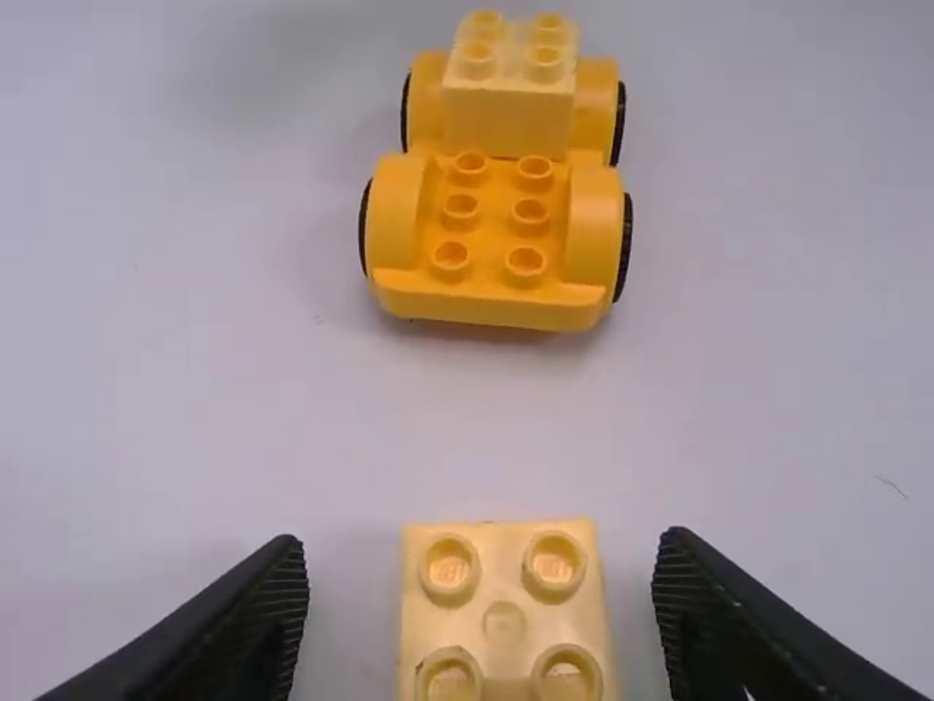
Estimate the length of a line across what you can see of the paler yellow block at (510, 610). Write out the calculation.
True size ≈ 3.0 cm
Endpoints: (402, 610), (606, 610)
Size in the image = 606 − 402 = 204 px
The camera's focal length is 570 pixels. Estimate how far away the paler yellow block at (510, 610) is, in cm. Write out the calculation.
Distance from the camera = focal length × true size ÷ size in the image = 570 × 3.0 ÷ 204 = 8.4 cm
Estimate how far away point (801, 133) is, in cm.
18.5
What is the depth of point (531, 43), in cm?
14.1
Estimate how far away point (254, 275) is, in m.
0.149
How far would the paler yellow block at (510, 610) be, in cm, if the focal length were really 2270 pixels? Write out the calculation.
Distance from the camera = focal length × true size ÷ size in the image = 2270 × 3.0 ÷ 204 = 33.4 cm
